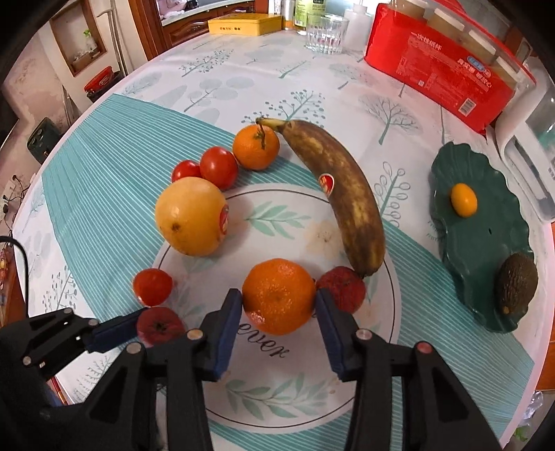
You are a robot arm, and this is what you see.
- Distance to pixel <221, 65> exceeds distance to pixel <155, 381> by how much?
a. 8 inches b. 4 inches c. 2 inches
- a. 8 inches
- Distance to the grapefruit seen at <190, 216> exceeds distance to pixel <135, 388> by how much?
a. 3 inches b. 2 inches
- a. 3 inches
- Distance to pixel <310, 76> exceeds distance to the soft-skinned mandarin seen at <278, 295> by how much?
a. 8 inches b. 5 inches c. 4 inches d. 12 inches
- b. 5 inches
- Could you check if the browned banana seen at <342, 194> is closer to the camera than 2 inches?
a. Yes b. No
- b. No
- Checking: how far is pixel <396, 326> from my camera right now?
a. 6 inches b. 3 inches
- a. 6 inches
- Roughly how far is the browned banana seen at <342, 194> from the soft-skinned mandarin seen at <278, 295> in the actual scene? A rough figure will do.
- 3 inches
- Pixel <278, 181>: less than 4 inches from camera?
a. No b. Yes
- a. No
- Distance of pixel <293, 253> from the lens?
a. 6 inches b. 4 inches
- a. 6 inches
